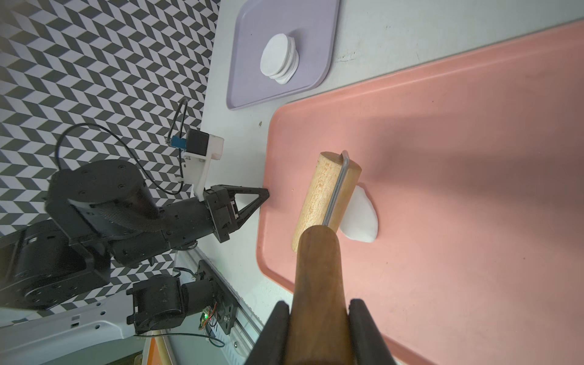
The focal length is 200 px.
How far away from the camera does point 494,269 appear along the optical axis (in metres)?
0.168

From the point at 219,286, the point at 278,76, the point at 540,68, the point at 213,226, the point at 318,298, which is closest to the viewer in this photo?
the point at 318,298

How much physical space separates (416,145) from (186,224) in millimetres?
299

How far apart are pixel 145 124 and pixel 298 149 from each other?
0.515m

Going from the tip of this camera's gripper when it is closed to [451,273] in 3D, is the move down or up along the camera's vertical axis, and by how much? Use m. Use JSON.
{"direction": "down", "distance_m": 0.021}

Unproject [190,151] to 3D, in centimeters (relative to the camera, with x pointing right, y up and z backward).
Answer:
(-16.0, 5.0, -29.1)

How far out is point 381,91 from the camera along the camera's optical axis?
0.250m

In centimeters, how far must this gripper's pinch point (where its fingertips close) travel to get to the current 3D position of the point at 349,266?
17.2

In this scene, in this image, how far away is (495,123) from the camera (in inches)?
6.90

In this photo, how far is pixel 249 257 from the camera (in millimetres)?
400

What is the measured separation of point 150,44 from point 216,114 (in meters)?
0.241

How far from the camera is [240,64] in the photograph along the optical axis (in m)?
0.501

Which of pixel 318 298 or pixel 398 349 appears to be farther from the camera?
pixel 398 349

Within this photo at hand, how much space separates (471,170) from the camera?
18.3cm

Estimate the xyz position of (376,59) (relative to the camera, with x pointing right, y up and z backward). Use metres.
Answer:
(0.094, 0.153, -0.258)

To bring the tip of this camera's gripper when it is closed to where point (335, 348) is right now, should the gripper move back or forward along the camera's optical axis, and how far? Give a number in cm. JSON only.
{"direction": "back", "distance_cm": 2.8}

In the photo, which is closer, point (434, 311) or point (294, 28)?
point (434, 311)

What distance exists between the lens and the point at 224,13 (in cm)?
60.0

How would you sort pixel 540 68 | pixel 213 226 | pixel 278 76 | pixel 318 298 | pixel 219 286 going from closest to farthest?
pixel 318 298 → pixel 540 68 → pixel 213 226 → pixel 278 76 → pixel 219 286

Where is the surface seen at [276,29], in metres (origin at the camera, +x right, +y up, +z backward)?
(-0.051, 0.301, -0.412)

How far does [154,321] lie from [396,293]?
407mm

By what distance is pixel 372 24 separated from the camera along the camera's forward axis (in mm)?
267

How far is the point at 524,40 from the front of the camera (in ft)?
0.547

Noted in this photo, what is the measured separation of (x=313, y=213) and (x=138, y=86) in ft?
2.126

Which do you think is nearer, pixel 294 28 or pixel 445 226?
pixel 445 226

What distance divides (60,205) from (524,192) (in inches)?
16.15

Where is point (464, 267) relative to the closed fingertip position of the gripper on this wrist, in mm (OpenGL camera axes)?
(139, -14, -87)
